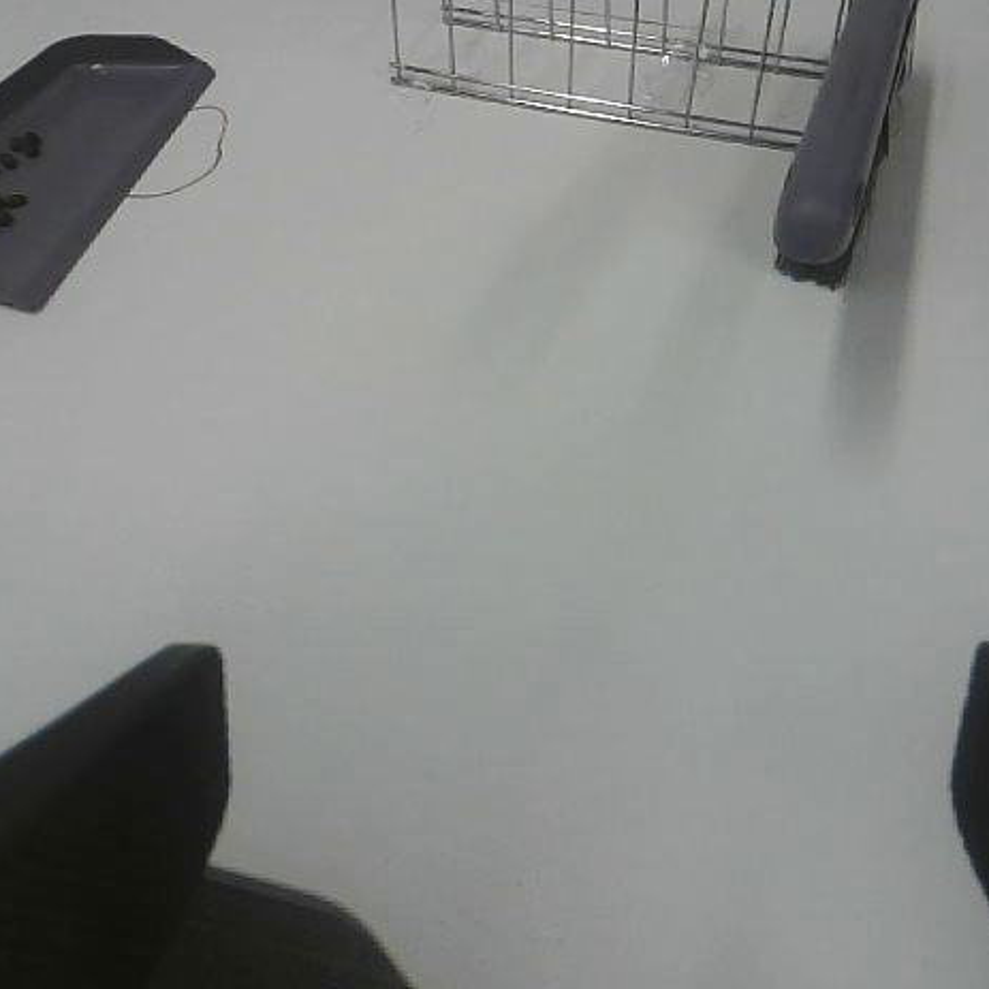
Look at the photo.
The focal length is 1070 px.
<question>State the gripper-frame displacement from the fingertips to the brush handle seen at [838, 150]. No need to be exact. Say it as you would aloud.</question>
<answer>Right ten centimetres; up three centimetres; forward thirty-two centimetres</answer>
